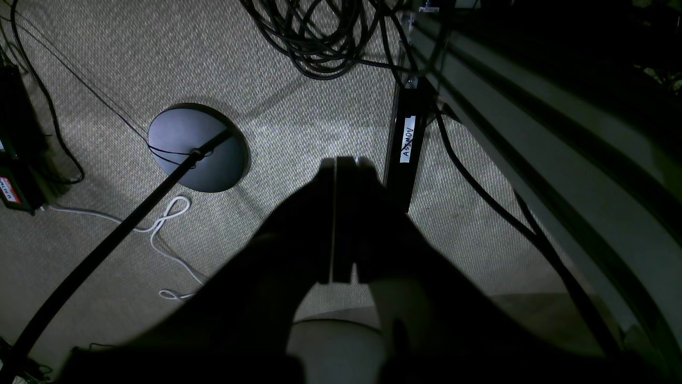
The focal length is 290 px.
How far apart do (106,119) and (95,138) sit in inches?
3.97

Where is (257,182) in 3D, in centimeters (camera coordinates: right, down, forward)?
(-33.5, -4.8, 108.3)

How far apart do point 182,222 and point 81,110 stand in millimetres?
504

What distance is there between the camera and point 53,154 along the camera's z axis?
1041 mm

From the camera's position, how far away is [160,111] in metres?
0.95

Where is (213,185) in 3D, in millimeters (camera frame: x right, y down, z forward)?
(-484, -35, 1048)

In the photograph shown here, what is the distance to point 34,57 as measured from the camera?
889 millimetres

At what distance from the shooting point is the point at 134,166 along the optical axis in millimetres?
1044

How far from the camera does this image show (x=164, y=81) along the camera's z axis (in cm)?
90.5

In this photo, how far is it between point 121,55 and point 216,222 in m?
0.63

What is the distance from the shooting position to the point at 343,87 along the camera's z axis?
0.89 meters

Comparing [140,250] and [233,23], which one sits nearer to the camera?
[233,23]

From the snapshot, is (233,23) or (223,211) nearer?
(233,23)

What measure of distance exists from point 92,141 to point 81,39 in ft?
1.11

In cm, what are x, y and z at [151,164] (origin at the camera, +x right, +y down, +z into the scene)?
(-69.7, -11.1, 102.9)

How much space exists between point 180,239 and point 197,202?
0.24 meters

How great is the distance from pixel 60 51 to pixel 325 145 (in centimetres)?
86.6

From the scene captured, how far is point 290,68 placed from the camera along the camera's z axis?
2.852ft

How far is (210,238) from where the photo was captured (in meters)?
1.21

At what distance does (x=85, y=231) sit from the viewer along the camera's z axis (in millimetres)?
1178
